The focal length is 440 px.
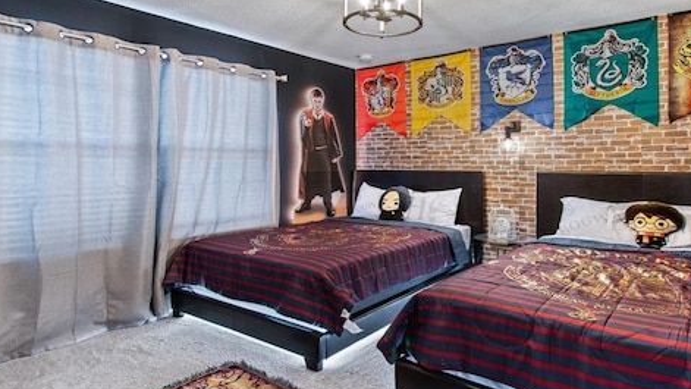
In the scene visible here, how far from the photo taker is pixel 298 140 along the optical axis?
185 inches

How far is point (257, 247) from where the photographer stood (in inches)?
129

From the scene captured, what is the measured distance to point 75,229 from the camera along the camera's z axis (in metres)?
3.13

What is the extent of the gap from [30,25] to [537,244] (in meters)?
3.67

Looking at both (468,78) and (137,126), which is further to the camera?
(468,78)

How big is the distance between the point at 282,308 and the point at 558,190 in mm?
2545

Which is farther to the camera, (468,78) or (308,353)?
(468,78)

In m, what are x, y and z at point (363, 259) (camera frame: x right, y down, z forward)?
(0.12, 0.42, 2.90)

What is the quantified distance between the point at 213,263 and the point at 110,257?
74cm

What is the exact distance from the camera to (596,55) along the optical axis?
3494mm

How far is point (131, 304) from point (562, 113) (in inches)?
150

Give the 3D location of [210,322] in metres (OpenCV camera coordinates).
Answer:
(-0.96, 0.92, 3.35)

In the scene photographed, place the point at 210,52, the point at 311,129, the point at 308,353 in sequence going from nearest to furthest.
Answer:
the point at 308,353 < the point at 210,52 < the point at 311,129

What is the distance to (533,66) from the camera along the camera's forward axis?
12.7 feet

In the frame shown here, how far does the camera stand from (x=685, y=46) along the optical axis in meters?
3.09

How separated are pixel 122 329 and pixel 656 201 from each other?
405cm

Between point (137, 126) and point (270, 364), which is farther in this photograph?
point (137, 126)

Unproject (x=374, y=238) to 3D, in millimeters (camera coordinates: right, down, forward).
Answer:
(242, 343, 3497)

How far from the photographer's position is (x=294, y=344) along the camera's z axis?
2.73m

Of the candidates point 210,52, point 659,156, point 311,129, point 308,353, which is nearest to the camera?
point 308,353

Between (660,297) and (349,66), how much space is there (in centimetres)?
407

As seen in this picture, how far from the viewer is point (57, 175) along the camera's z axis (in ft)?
9.99

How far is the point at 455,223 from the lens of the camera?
4.35 metres
